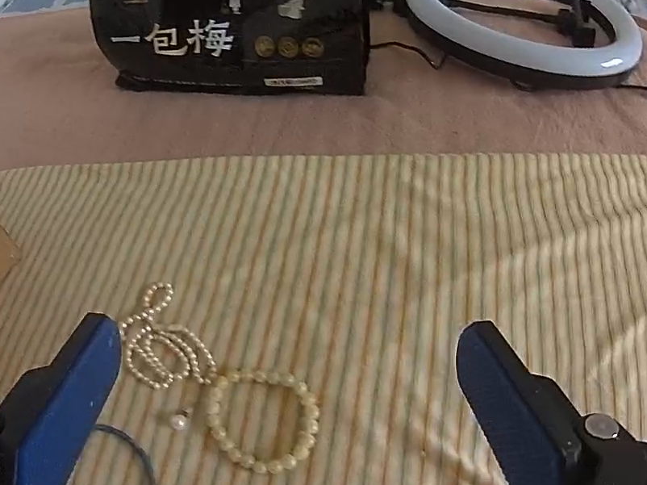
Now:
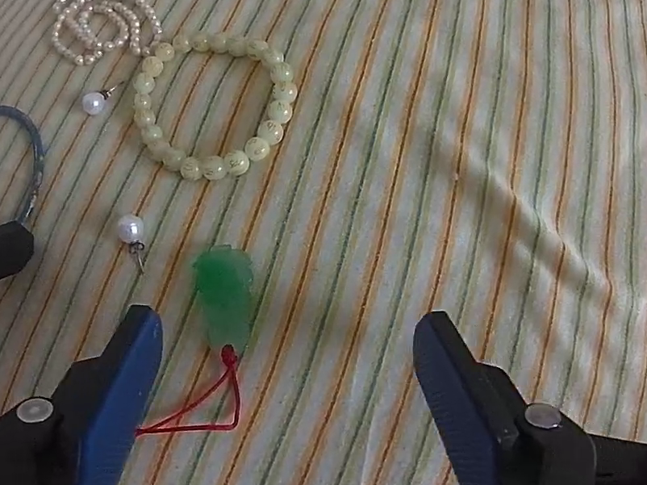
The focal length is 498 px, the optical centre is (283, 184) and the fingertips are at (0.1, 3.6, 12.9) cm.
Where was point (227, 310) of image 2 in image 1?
out of view
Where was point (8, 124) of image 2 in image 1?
[109, 438]
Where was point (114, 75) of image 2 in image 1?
[186, 397]
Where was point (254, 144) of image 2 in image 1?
[297, 449]
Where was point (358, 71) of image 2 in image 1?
[356, 390]
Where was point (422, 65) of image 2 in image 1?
[397, 379]
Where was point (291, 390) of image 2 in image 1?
out of view
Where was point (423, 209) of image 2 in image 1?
[405, 474]
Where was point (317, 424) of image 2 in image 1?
out of view
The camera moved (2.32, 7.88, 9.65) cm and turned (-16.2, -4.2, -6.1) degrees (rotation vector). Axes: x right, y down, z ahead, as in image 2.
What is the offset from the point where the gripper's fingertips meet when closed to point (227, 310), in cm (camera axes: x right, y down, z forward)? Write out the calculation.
In image 1: out of view, so can't triangulate
Depth ≈ 13.6 cm
Right of the camera = (x - centre x) * depth / focal length = (227 - 283) * 13.6 / 498 = -1.5 cm
Down from the camera = (y - centre y) * depth / focal length = (310 - 184) * 13.6 / 498 = 3.4 cm
From the fingertips = (right, down, depth) - fingertips = (-1.5, 3.4, 13.6) - (0.1, 3.6, 12.9) = (-1.6, -0.2, 0.7) cm
Between the fingers? maybe
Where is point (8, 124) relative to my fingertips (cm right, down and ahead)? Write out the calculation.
In image 1: (109, 438)
Lens distortion: noticeable, but triangulation still works here
Without the rotation = (109, 438) rotated by (16.2, 4.2, 6.1) degrees = (146, 261)
Disparity in x = 146 - 8 = 138 px
Pixels from centre = 146 - 283 = -137 px
Depth = (focal length * move right - pixels from centre * move ahead) / disparity = (498 * 2.32 - (-137) * 9.65) / 138 = (1155.36 - (-1322.05)) / 138 = 2477.41 / 138 = 18.0 cm
Right of the camera ≈ -11.2 cm
Down from the camera ≈ -2.4 cm
From the fingertips = (right, down, depth) - fingertips = (-11.2, -2.4, 18.0) - (0.1, 3.6, 12.9) = (-11.3, -6.0, 5.1) cm
Between the fingers? no
